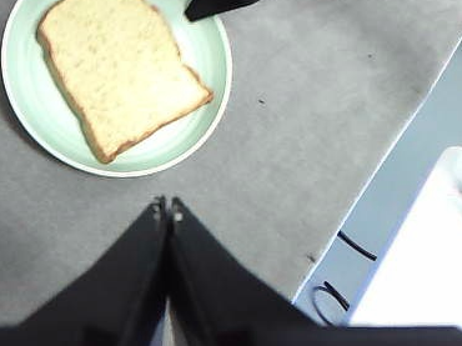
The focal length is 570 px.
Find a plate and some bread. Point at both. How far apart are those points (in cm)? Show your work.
Plate: at (41, 110), depth: about 51.0 cm
Bread: at (122, 76), depth: about 52.8 cm
Gap across the image: about 7.8 cm
Depth gap = 52.8 - 51.0 = 1.8 cm
Straight-line distance = sqrt(gap across the image^2 + depth gap^2) = sqrt(7.8^2 + 1.8^2) = 8.0 cm
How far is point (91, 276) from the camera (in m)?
0.09
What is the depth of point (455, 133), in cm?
162.8
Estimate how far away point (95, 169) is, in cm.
48.2
